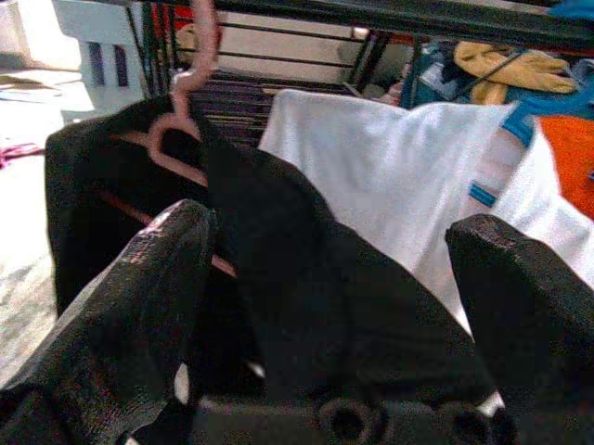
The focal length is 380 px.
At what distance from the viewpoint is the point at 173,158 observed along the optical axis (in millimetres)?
207

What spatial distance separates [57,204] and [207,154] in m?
0.163

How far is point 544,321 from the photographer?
6.7 cm

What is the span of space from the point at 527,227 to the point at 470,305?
8.15 inches

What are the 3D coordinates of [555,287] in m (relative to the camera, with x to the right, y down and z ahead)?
(0.046, 0.013, 0.068)

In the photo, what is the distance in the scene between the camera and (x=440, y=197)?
293mm

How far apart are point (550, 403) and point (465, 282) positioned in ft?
0.108

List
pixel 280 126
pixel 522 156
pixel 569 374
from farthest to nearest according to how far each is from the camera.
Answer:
pixel 280 126 → pixel 522 156 → pixel 569 374

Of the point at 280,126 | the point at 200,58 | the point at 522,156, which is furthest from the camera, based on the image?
the point at 280,126

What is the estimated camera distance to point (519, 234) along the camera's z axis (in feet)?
0.275

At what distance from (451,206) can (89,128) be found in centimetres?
25.9

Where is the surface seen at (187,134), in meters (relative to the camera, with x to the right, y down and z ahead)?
(-0.057, -0.042, 0.192)

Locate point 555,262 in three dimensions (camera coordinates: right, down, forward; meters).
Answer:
(0.050, 0.009, 0.073)

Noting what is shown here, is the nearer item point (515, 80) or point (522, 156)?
point (522, 156)

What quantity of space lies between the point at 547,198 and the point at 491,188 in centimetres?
3.5

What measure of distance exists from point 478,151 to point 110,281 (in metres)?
0.265

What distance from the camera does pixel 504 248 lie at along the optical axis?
7.9 cm

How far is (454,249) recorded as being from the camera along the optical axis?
10.1cm

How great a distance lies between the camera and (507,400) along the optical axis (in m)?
0.080

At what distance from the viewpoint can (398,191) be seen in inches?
12.07

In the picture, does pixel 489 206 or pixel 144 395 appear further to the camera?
pixel 489 206

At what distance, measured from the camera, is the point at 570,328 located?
62 millimetres
